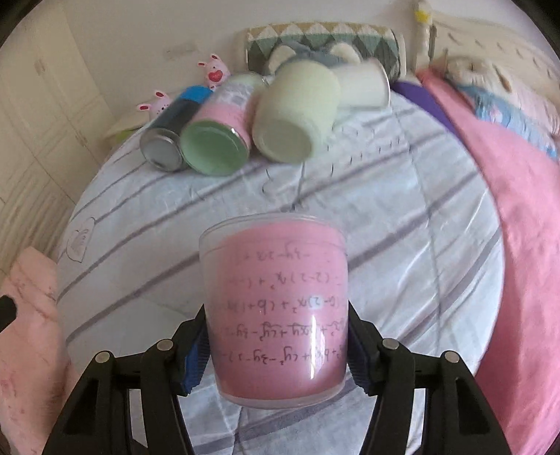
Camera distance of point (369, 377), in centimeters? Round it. Roughly 6 centimeters
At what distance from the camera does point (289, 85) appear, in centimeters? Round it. Roughly 18 centimeters
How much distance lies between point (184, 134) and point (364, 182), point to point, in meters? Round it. Roughly 0.16 meters
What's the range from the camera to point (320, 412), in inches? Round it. Roughly 4 inches
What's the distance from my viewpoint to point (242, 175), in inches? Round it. Roughly 8 inches
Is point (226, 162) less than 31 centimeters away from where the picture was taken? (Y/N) Y
